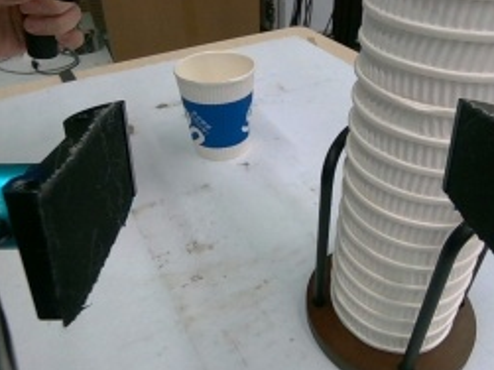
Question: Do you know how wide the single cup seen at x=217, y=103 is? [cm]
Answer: 6.4

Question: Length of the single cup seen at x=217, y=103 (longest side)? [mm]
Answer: 108

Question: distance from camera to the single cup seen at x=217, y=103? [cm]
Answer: 39.3

